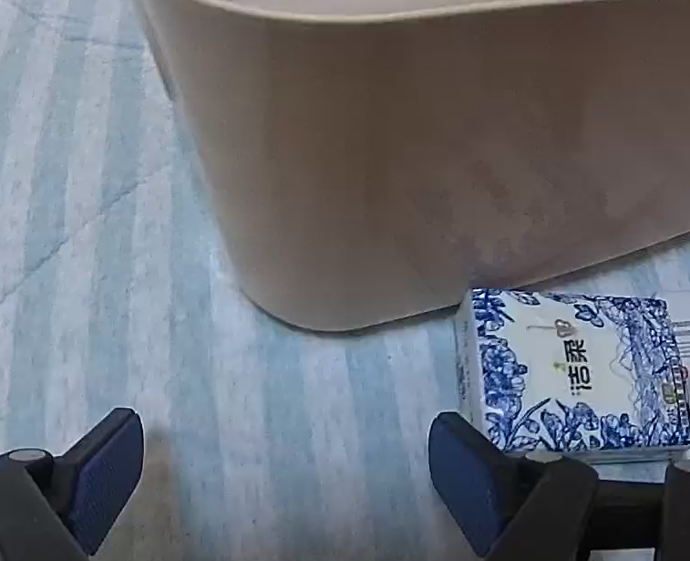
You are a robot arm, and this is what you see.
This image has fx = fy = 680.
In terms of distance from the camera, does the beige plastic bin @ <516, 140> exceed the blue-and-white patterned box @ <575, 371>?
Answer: nope
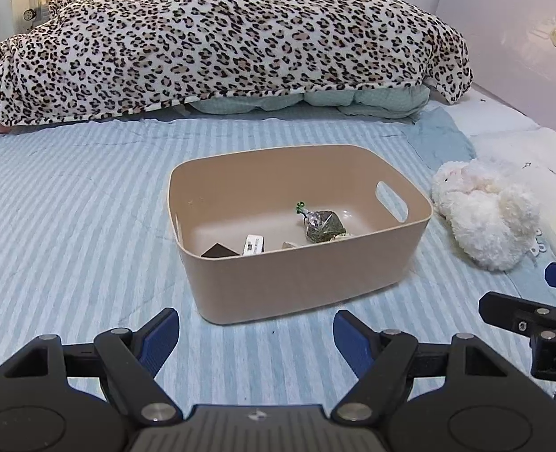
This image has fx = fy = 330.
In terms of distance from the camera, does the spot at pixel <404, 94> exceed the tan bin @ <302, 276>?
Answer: yep
